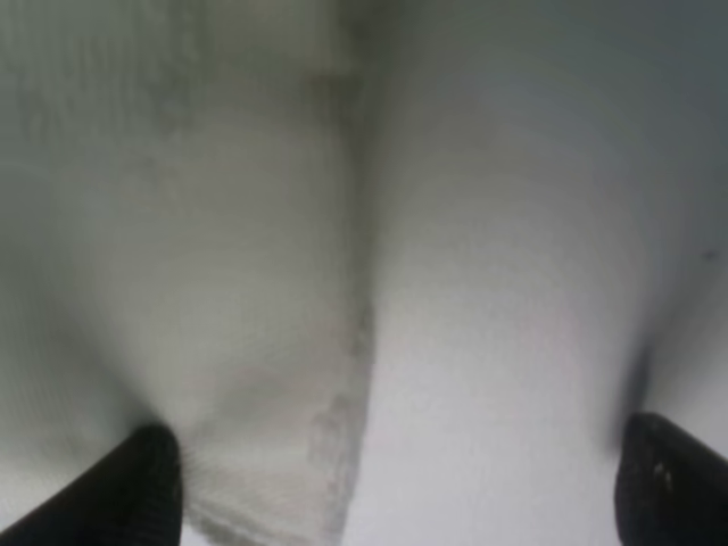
**Question:** what's the real distance the spot at (164, 32) to the spot at (151, 298)
1: 2.0 centimeters
2: 4.0 centimeters
**Answer:** 2

**Question:** Is the spot at (83, 463) less than 27 centimeters out from the lens?
1: No
2: Yes
**Answer:** 2

**Question:** quick q: the spot at (601, 265) under 4.4 centimeters from the cam?
1: Yes
2: No
**Answer:** 2

**Question:** Camera-to-spot at (228, 430) range?
1: 8.5 centimeters
2: 5.9 centimeters
3: 12.1 centimeters
4: 17.2 centimeters
**Answer:** 3

**Question:** Depth to the spot at (446, 445), please.
1: 48.7 centimeters
2: 24.4 centimeters
3: 12.3 centimeters
4: 6.2 centimeters
**Answer:** 3

